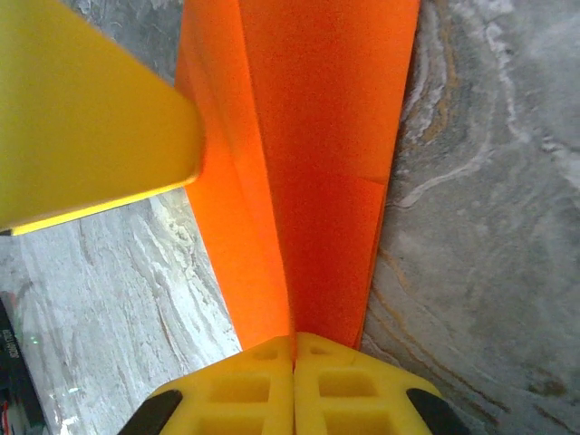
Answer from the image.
The nearer to the camera, of the spot at pixel x=295, y=225 and the spot at pixel x=272, y=366, is the spot at pixel x=272, y=366.
In this photo, of the plane at x=317, y=136 and the spot at pixel x=417, y=394, the one closer to the camera is the spot at pixel x=417, y=394.
The Euclidean distance from the plane at x=317, y=136 to the spot at pixel x=473, y=184 measures 3.7 cm.
The distance between the camera and the spot at pixel x=310, y=338 comes out to 8.6 cm.
The camera sees the spot at pixel x=473, y=184 at a depth of 6.7 cm.
